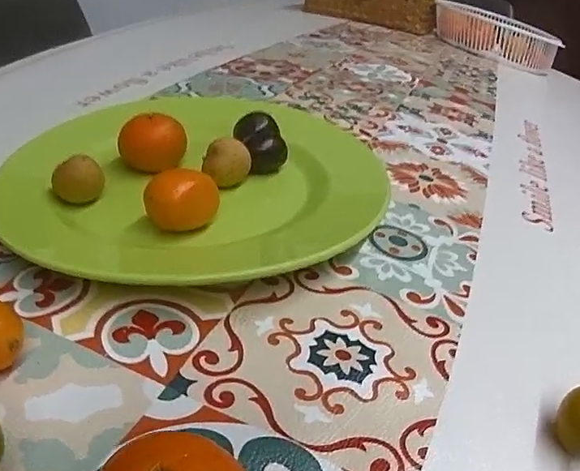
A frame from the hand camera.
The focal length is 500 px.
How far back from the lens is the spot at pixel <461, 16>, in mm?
845mm
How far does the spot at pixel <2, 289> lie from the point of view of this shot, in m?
0.199m
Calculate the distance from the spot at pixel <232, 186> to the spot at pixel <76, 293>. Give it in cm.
11.0cm
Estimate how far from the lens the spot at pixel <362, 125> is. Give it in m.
0.399m
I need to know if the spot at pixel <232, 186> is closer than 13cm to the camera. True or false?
false
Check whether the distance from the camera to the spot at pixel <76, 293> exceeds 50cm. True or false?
false
